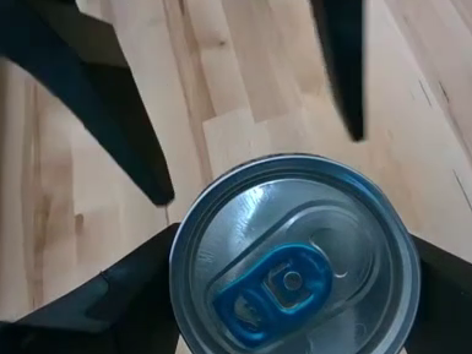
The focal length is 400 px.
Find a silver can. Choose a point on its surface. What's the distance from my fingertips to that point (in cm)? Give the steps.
Where the fingertips would meet: at (285, 242), depth ~ 11.0 cm
Silver can: at (296, 261), depth ~ 8.1 cm
Forward = object depth - fingertip depth = 8.1 - 11.0 = -2.9 cm
Right of the fingertips ~ 0.0 cm
Down from the fingertips ~ -0.1 cm
Distance = sqrt(forward**2 + right**2 + down**2) = sqrt((-2.9)**2 + 0.0**2 + (-0.1)**2) = 2.9 cm
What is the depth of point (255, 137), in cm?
32.0
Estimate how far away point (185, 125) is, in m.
0.34
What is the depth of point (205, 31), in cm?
37.7
